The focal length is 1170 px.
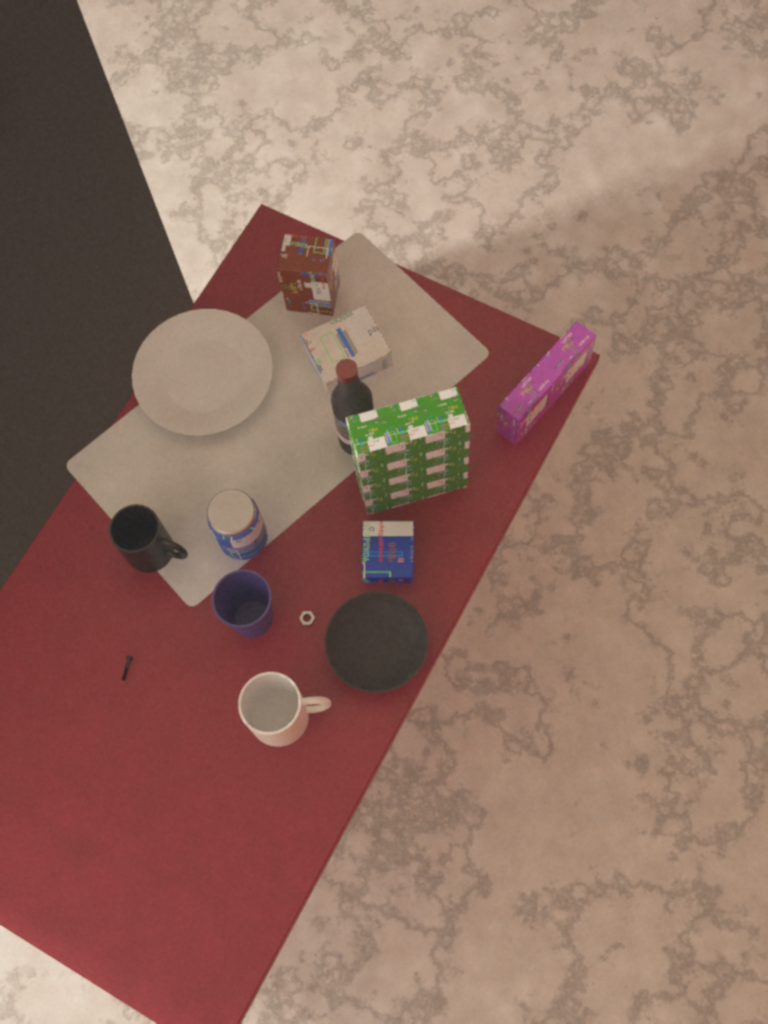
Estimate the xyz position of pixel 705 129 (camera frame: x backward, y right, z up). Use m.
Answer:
(-2.848, 0.780, 0.928)

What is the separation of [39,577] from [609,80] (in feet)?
6.453

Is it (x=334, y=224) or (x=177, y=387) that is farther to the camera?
(x=334, y=224)

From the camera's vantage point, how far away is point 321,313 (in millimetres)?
1878

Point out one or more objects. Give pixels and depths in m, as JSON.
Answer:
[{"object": "box", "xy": [545, 383], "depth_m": 1.722}, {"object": "jar", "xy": [237, 524], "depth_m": 1.640}]

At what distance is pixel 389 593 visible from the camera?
1.677 meters

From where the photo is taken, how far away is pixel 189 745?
1651 mm

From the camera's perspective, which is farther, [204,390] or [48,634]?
[204,390]

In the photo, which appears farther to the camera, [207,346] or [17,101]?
[207,346]

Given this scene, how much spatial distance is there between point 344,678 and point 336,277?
0.642 metres

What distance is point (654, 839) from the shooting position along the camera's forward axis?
2278 mm

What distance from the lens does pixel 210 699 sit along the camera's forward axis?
1672mm

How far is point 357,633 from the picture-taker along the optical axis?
169.2 centimetres

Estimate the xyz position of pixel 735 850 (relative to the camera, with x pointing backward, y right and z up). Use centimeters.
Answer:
(-226.3, 67.8, -65.2)

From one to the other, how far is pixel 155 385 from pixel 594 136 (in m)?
1.516

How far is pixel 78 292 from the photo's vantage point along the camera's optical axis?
6.867 feet

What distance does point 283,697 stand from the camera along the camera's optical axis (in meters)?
1.664

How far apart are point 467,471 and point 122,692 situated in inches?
23.22
